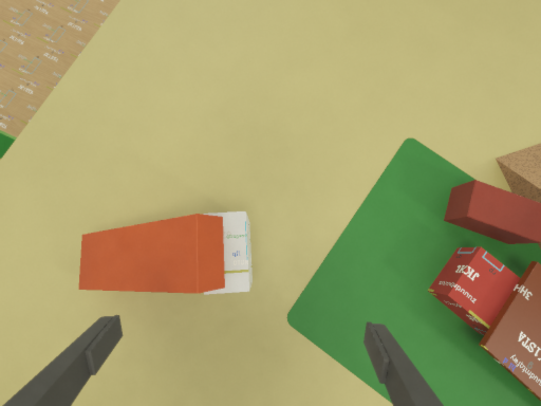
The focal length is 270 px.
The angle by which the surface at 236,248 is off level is 0°.
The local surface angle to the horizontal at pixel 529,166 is 33°.
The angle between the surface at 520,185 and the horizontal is 90°.
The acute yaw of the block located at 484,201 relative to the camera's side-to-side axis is 20°.
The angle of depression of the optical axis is 79°.
